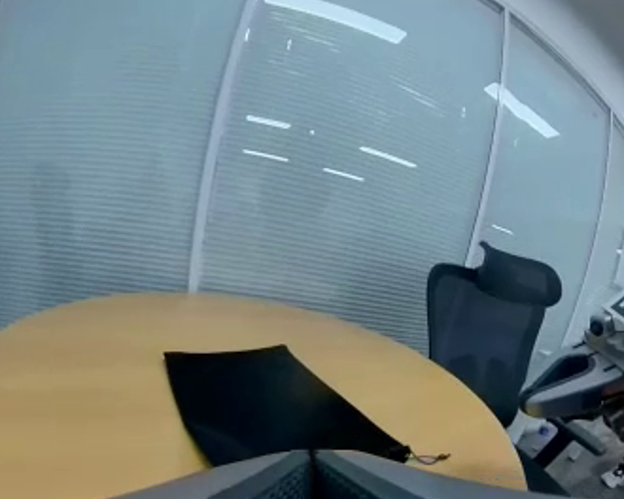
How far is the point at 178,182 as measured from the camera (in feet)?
3.010

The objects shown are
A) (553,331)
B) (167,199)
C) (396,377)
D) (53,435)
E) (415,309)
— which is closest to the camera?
(53,435)

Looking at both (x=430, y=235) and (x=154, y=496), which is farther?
(x=430, y=235)

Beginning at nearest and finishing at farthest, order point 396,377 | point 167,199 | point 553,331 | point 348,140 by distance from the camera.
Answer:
point 396,377 < point 167,199 < point 348,140 < point 553,331

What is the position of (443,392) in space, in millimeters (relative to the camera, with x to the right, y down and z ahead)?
(292, 300, 538)

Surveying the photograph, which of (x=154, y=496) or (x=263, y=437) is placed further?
(x=263, y=437)

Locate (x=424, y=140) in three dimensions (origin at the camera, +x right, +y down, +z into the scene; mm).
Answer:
(440, -441, 1101)

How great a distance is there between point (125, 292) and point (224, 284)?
36.2 cm

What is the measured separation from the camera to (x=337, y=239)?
3.496 ft

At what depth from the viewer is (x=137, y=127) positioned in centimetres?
86.6

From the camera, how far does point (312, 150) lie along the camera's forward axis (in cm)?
101.1

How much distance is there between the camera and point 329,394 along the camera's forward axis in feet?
1.428

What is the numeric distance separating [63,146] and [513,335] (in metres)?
1.702

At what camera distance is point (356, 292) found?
110.4 centimetres

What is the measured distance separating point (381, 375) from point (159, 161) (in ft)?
3.057

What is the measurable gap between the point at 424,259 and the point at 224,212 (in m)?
0.806

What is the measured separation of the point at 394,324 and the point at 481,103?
1.055 metres

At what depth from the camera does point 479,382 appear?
2.670 ft

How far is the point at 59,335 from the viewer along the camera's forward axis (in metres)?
0.420

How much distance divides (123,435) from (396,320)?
1.086 meters

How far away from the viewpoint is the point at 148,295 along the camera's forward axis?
2.604 ft

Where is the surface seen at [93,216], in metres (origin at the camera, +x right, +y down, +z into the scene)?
(-0.747, -0.145, 0.857)

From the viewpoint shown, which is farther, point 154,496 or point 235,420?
point 235,420
